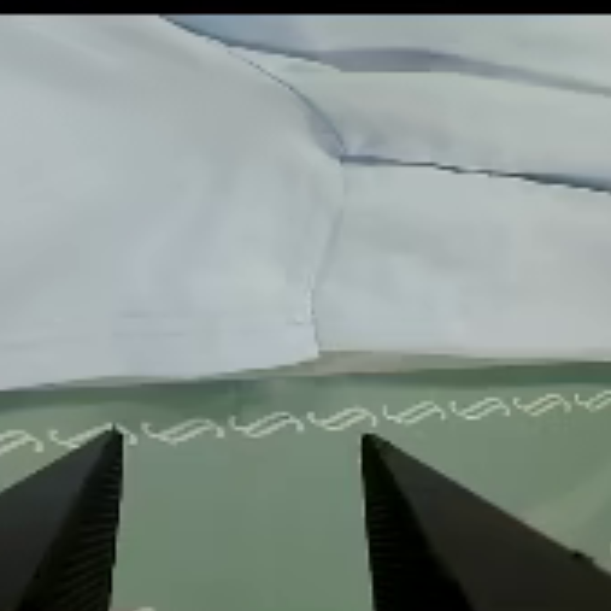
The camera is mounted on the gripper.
**Question:** Find the distance between the point at column 229, row 341 and the camera.
**Answer:** 33.5 cm

**Question:** What's the distance between the point at column 356, row 298 and the point at column 395, row 417?
**Answer:** 5.4 cm

**Question:** Distance of the point at column 395, row 417 from the lens?
**Answer:** 36.9 cm

